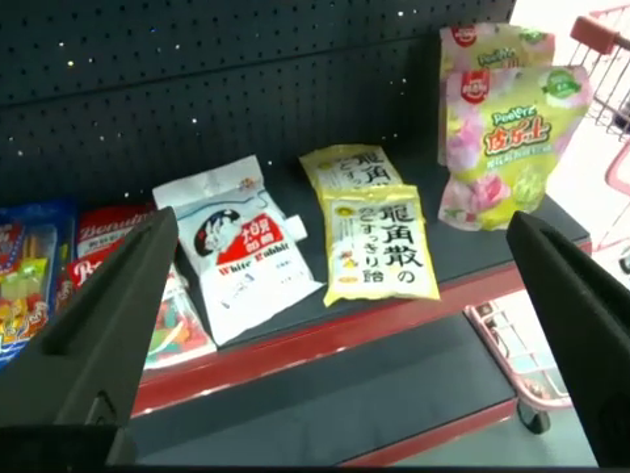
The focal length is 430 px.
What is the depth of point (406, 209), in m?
0.57
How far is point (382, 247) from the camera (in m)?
0.52
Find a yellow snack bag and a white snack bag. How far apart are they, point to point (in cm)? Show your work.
Yellow snack bag: pixel (376, 241), depth ≈ 53.0 cm
White snack bag: pixel (236, 237), depth ≈ 50.9 cm
Gap across the image ≈ 16.8 cm
Depth gap = 53.0 − 50.9 = 2.1 cm
Distance = √(gap across the image² + depth gap²) = √(16.8² + 2.1²) = 16.9 cm
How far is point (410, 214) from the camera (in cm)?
56.1
